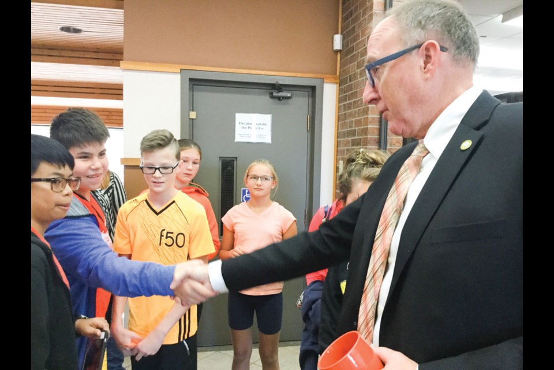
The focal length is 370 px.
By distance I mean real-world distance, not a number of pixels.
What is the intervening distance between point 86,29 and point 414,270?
446 centimetres

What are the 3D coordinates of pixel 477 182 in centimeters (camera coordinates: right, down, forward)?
(45, 0, 83)

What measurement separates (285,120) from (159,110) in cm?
115

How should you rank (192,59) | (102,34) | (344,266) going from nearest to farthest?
(344,266) → (192,59) → (102,34)

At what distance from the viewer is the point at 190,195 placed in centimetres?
219

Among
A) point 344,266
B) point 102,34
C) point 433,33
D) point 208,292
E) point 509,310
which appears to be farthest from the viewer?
point 102,34

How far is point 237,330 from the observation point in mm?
2557

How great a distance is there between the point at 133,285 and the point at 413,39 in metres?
1.02

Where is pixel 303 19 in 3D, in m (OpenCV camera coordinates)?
(0.24, -1.53, 3.47)

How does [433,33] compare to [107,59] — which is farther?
[107,59]

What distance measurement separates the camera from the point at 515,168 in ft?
2.60

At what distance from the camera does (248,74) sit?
11.1 ft

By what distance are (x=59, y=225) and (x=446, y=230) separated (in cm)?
85

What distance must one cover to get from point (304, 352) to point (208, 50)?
2631 mm

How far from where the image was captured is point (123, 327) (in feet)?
3.77

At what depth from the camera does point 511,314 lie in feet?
2.55

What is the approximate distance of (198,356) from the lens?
3.24 m

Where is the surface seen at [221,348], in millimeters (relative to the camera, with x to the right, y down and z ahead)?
(-501, 1467, 3363)

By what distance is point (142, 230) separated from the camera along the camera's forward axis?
49.3 inches

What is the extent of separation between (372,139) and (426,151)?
2.06 meters

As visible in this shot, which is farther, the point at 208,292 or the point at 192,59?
the point at 192,59

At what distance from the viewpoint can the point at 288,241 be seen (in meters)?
1.32

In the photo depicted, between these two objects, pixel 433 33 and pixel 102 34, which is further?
pixel 102 34
